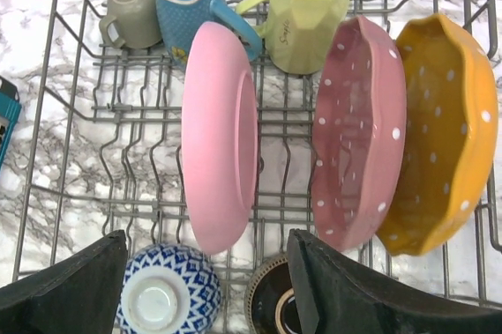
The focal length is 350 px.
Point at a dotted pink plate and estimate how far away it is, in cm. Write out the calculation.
Pixel: (359, 129)
Opposite edges: (350, 248), (366, 18)
Size in pixels = sqrt((366 - 350)**2 + (248 - 18)**2) = 231 px
Physical size ~ 16.3 cm
Distance = focal length * physical size / size in pixels = 350 * 16.3 / 231 = 24.7 cm
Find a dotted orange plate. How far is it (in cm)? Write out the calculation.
Pixel: (436, 129)
Opposite edges: (430, 250), (452, 22)
Size in pixels = sqrt((452 - 430)**2 + (250 - 22)**2) = 229 px
Physical size ~ 15.4 cm
Distance = focal length * physical size / size in pixels = 350 * 15.4 / 229 = 23.5 cm
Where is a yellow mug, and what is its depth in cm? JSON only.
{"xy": [308, 19], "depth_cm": 31.7}
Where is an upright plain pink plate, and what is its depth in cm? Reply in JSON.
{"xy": [220, 138], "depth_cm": 22.5}
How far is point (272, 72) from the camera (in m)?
0.421
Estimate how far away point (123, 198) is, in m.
0.411
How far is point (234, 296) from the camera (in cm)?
38.7
